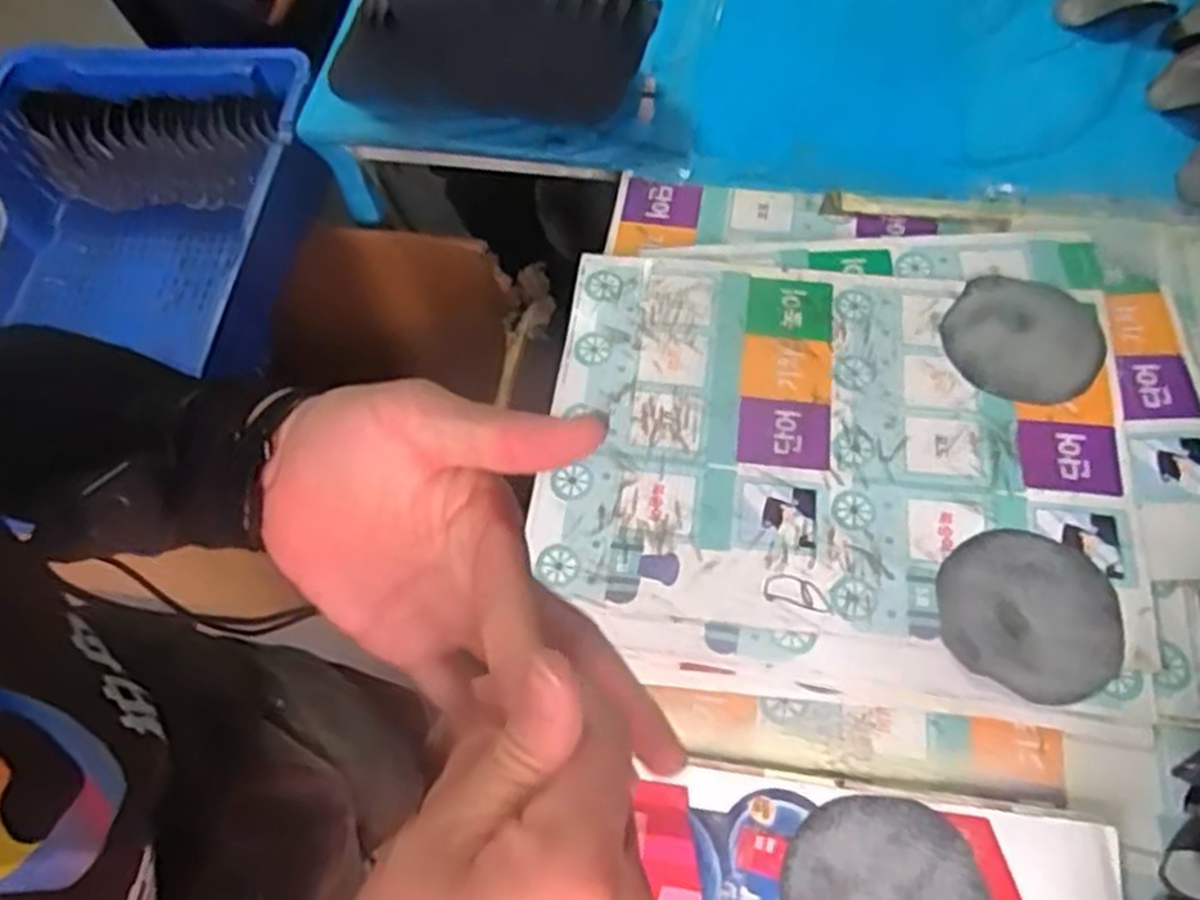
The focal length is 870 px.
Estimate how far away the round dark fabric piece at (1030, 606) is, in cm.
73.5
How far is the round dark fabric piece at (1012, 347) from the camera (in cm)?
86.0
